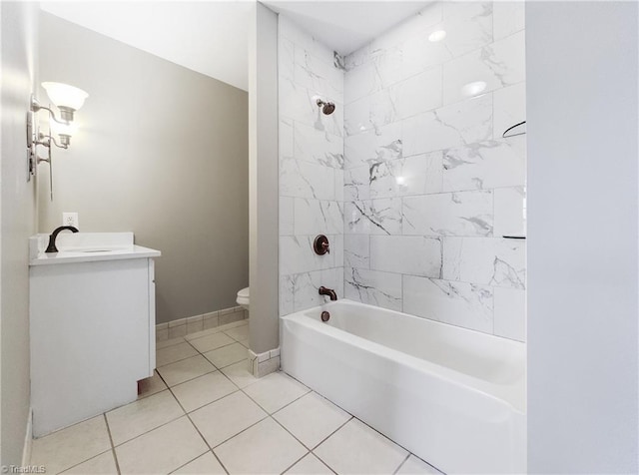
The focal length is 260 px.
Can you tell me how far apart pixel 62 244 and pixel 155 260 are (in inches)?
23.9

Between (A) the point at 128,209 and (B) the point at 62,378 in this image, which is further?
(A) the point at 128,209

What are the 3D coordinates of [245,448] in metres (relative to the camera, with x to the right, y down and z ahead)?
(-0.34, 0.98, 1.22)

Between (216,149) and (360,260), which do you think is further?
(216,149)

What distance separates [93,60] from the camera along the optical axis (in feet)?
6.69

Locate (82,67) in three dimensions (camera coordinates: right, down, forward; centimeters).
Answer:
(-179, -129, 199)

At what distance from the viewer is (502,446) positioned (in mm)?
950

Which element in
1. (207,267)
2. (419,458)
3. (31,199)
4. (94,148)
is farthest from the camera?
(207,267)

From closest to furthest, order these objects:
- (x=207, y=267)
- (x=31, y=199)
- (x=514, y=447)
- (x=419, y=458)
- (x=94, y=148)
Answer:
(x=514, y=447)
(x=419, y=458)
(x=31, y=199)
(x=94, y=148)
(x=207, y=267)

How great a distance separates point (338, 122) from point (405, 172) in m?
0.78

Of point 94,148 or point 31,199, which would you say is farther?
point 94,148

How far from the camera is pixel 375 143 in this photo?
209 cm

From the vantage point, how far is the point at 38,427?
1.27 m

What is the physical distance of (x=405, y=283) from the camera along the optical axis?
193cm

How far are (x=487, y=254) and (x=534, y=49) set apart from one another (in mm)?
1369

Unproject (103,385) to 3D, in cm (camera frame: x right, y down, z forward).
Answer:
(-119, 81, 145)

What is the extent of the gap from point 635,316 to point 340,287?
6.64ft

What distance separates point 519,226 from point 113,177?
9.42ft

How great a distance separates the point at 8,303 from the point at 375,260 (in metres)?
1.91

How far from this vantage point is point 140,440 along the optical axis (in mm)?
1261

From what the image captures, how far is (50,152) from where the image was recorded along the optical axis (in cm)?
177

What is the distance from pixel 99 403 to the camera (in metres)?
1.44

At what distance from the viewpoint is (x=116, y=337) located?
58.3 inches
